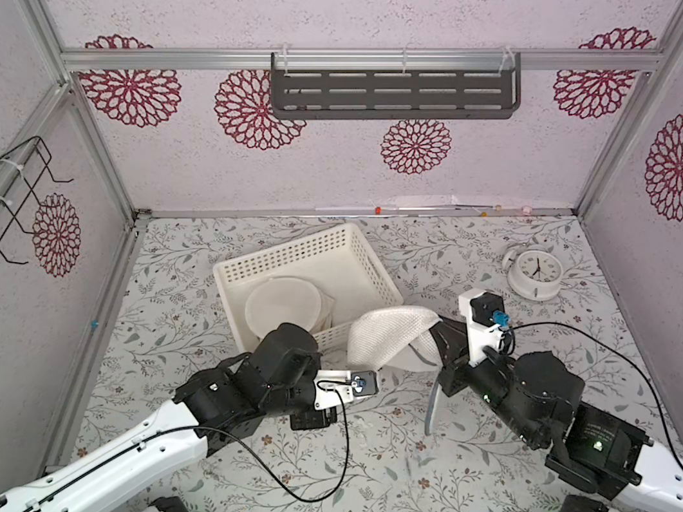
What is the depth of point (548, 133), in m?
1.127
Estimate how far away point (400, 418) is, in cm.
89.9
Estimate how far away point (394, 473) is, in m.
0.834
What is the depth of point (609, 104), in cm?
106.8
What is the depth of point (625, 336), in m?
1.012
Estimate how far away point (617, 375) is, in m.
0.956
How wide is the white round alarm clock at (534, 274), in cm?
11.7
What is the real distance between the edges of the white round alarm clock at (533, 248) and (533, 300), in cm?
12.6
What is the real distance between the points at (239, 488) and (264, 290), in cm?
38.3
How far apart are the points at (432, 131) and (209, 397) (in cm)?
83.6
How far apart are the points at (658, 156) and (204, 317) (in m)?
1.020
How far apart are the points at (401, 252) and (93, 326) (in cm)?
72.6
